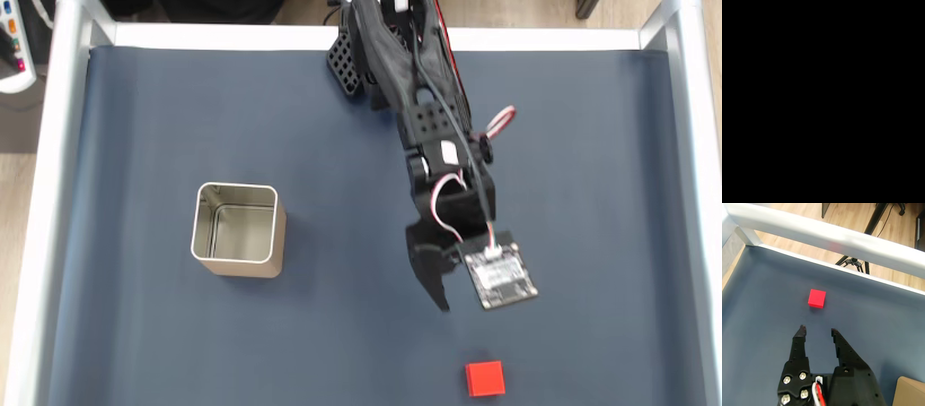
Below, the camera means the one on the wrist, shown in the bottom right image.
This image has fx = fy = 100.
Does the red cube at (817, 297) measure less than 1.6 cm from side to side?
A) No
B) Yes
A
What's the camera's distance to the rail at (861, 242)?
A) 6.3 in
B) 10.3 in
A
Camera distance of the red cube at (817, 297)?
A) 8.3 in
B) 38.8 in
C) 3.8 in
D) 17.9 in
A
